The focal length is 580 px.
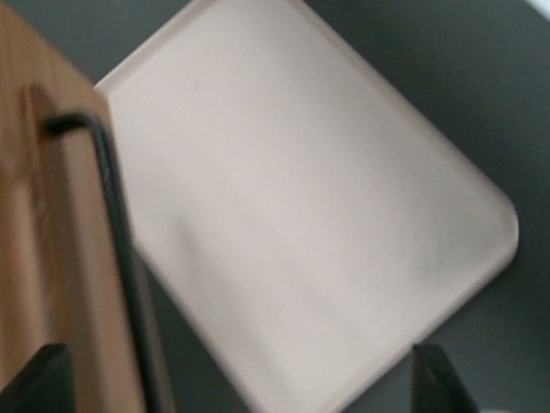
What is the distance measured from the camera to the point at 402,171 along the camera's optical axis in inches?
19.59

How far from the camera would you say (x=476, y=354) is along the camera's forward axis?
1.534 ft

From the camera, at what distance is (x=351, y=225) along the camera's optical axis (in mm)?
499

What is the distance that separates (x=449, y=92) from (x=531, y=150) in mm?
84

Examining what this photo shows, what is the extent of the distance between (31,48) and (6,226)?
11.3cm

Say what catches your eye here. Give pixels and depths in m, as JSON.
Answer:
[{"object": "handle", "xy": [119, 247], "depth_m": 0.267}]

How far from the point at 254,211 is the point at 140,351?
27.2 centimetres

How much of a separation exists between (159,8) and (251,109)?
15.3cm

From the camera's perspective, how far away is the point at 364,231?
496 millimetres

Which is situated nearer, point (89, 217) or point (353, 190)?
point (89, 217)

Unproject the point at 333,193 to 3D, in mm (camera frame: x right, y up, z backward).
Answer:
(52, 12, -506)

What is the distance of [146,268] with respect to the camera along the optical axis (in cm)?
53.1

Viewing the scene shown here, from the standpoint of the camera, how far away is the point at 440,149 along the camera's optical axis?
0.494m

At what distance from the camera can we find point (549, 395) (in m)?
0.453

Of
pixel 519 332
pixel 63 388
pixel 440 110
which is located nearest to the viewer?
pixel 63 388

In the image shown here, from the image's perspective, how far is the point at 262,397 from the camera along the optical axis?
0.493 meters

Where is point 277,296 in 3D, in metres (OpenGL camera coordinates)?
(0.002, -0.077, -0.503)

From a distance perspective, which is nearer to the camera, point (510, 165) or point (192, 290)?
point (510, 165)
